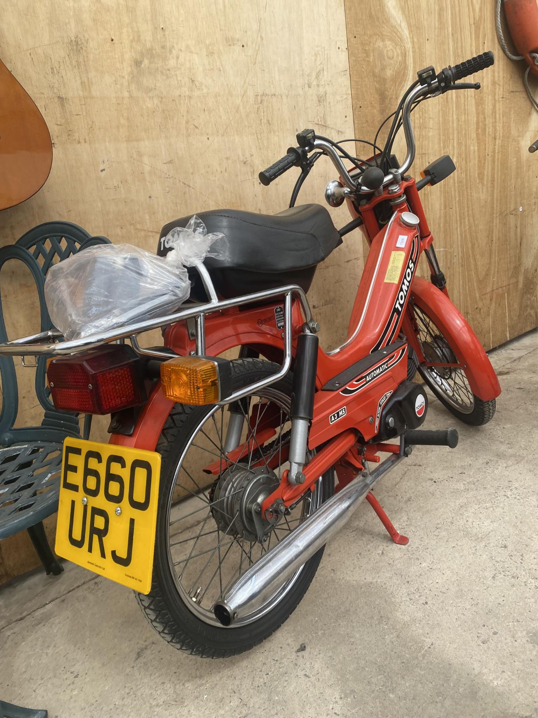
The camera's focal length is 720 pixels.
Can you estimate how wide the chrome exhaust pipe actually is? (Unit: m) -> 0.06m
Estimate how far the black tire at 164,581 lies from the chrome exhaust pipe at 296,548 in the physical scene. (Unit: m) -> 0.27m
Check the length of the black tire at 164,581. (Unit: m) -> 0.56m
Can you tell me whether the chrome exhaust pipe or the plastic bag on rack is closer to the camera? -> The plastic bag on rack
Along whichever side is longest, how long is the yellow licence plate? (Unit: m) -> 0.26m
Range to the yellow licence plate? (Unit: m) -> 1.30m
